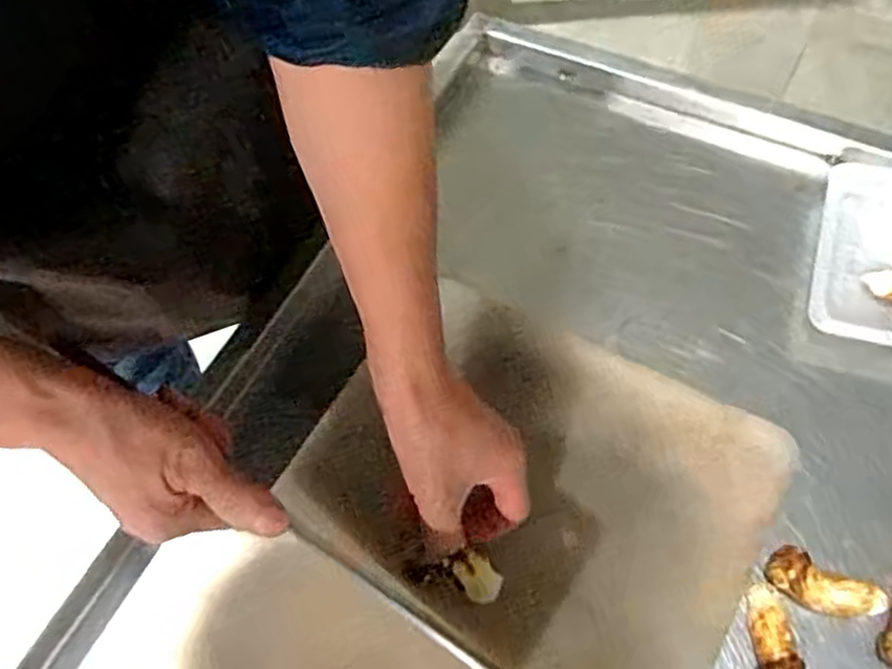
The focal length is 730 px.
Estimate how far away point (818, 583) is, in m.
0.412
